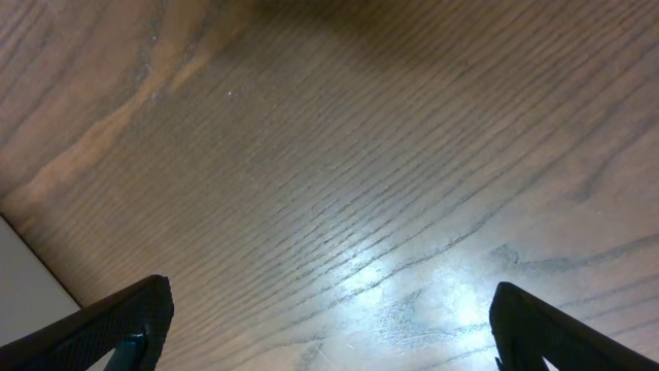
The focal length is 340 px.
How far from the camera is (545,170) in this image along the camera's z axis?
6.83 inches

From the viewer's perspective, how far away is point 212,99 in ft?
0.61

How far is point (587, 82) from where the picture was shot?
0.16m

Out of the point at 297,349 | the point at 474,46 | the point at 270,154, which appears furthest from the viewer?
the point at 297,349

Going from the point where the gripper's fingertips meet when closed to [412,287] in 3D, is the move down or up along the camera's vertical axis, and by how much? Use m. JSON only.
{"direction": "down", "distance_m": 0.028}

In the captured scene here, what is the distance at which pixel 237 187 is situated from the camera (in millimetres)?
199

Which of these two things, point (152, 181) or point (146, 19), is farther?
point (152, 181)

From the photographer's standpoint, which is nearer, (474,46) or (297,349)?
(474,46)

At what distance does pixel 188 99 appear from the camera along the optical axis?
0.19 m

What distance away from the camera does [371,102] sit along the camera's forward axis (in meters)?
0.17

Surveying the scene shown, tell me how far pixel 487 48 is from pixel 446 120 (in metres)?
0.04

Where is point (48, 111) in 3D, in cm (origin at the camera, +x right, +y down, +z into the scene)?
(-16.9, -4.4, 20.1)

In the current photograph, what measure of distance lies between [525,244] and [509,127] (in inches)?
2.66

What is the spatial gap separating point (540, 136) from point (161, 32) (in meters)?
0.21

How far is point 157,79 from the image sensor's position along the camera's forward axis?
187 mm

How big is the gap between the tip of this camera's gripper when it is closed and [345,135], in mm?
107

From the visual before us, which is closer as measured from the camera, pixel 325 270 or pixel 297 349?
pixel 325 270

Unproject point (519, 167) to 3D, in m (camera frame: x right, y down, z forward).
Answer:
(0.102, -0.009, 0.175)

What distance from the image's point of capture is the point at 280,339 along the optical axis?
0.745ft

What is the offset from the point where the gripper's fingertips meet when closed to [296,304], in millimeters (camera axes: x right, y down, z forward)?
(-20, 44, 123)

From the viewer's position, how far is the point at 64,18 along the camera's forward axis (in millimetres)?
183

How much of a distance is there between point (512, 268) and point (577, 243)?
0.04m

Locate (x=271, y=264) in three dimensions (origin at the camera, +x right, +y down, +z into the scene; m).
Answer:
(-0.035, 0.051, 0.211)

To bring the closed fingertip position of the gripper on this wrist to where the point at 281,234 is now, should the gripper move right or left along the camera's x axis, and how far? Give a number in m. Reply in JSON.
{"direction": "left", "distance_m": 0.027}

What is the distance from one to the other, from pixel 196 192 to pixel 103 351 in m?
0.14

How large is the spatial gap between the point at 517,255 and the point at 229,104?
0.18 metres

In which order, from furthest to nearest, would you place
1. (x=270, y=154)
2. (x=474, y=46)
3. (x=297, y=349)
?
(x=297, y=349), (x=270, y=154), (x=474, y=46)
